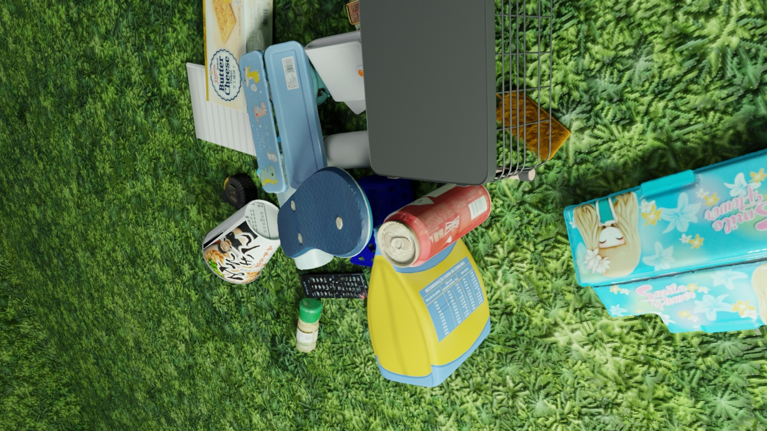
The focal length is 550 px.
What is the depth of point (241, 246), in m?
0.922
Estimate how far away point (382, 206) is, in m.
0.738
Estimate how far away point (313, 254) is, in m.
0.859
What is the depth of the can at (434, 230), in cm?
65.9
